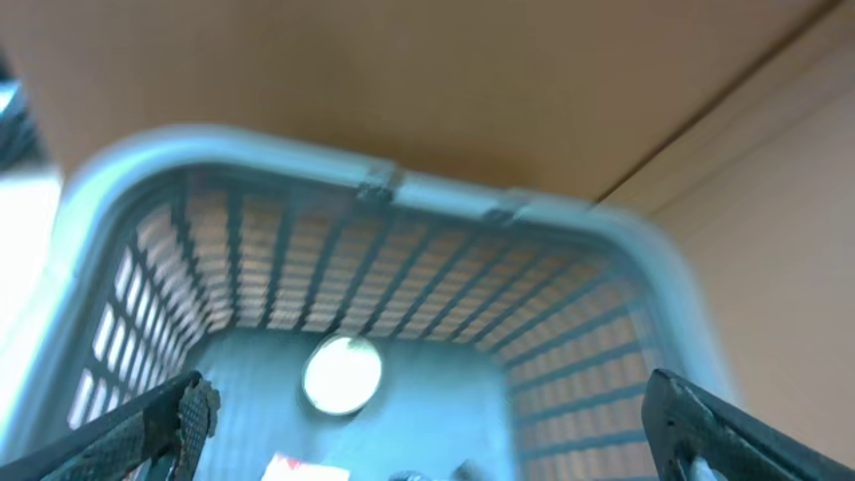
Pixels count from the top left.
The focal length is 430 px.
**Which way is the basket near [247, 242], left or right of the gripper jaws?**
left

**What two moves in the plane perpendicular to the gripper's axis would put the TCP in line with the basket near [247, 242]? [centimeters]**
left: 13.6 centimetres, down: 7.2 centimetres

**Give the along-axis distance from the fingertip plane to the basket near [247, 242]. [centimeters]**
22.1 centimetres

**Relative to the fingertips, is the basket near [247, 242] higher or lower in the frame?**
higher

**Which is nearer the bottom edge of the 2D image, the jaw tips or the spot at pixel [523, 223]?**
the jaw tips

